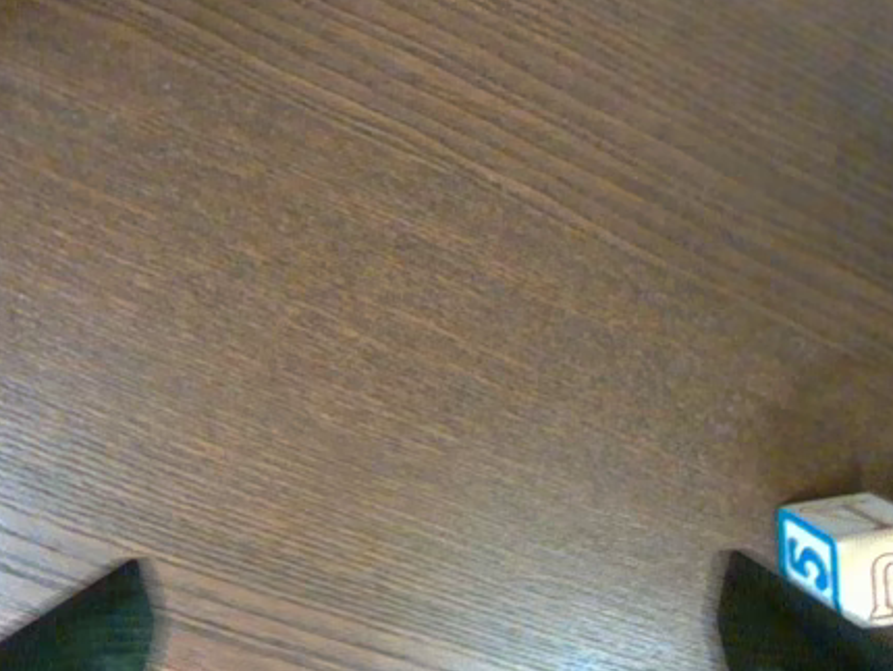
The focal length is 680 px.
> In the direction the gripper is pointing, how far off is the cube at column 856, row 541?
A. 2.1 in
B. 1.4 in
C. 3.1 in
C. 3.1 in
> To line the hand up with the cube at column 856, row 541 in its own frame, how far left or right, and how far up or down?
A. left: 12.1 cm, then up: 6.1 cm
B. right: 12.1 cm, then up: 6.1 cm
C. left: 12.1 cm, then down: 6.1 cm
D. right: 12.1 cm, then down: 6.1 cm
D. right: 12.1 cm, then down: 6.1 cm
